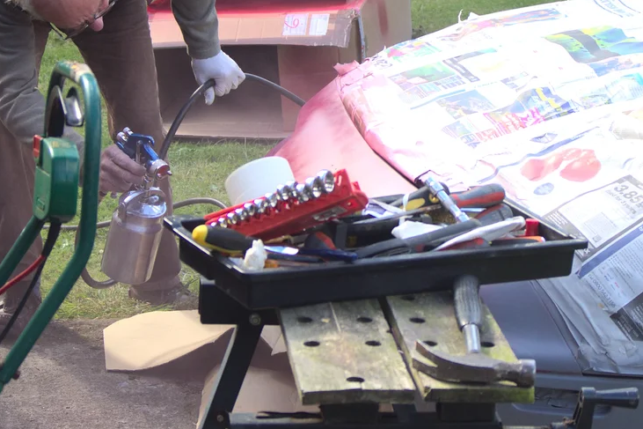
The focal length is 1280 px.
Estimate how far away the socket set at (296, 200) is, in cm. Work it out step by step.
Opposite edges: (207, 225), (348, 174)
Actual span ≈ 24.0 cm
Span in the image = √((348 - 207)² + (225 - 174)²) = 150 px
Depth = focal length · actual span / span in the image = 1280 · 24.0 / 150 = 204.8 cm
